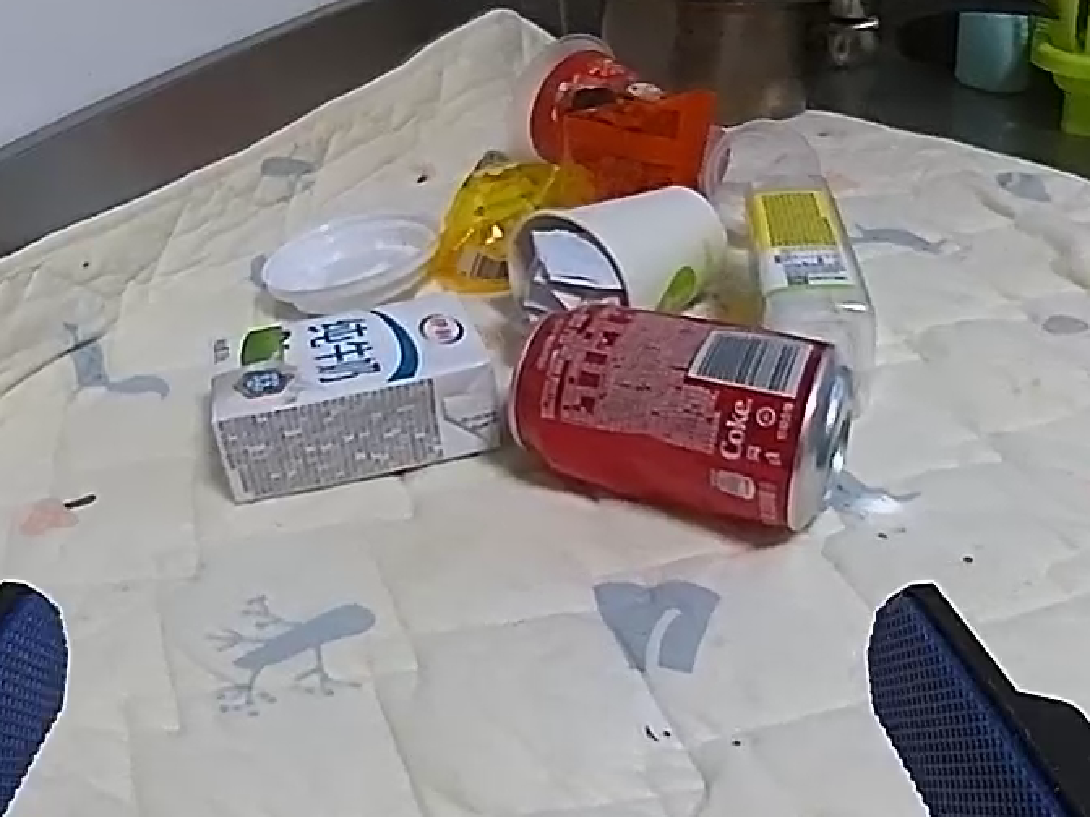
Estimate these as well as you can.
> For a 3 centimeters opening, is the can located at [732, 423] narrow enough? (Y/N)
N
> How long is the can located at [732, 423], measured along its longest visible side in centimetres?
11.6 centimeters
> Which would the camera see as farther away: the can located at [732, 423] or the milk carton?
The milk carton
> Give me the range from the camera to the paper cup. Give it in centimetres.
42.6 centimeters
